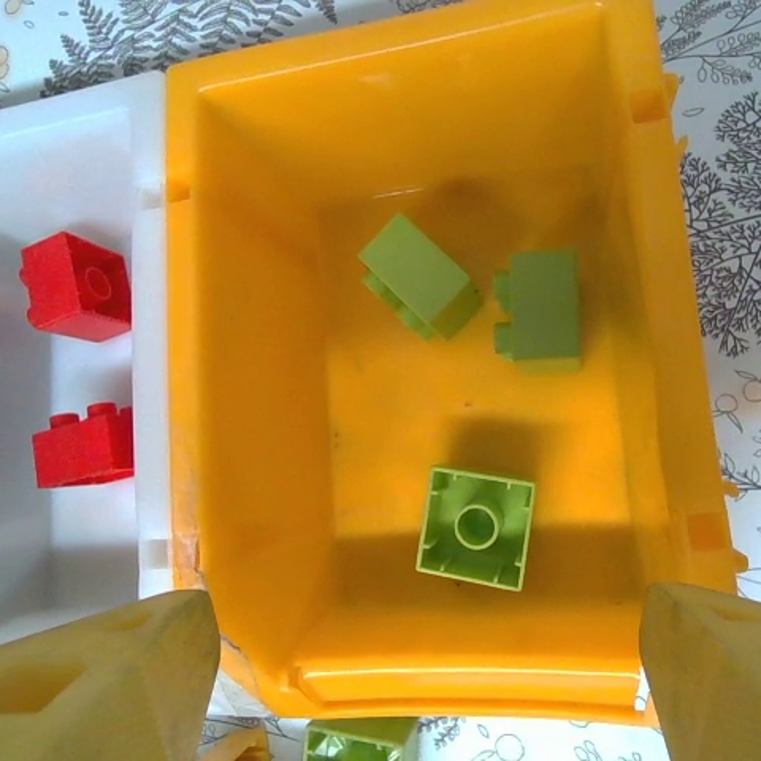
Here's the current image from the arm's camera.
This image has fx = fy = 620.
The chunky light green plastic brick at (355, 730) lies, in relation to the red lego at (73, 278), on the right side of it in the image.
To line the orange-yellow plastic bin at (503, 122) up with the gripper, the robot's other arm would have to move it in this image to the left.
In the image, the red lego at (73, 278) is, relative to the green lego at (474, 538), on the left.
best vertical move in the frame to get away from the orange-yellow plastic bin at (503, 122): down
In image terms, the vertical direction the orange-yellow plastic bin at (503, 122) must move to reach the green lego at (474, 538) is down.
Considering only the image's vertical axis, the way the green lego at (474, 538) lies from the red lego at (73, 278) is down.
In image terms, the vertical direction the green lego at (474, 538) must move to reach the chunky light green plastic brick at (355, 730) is down.
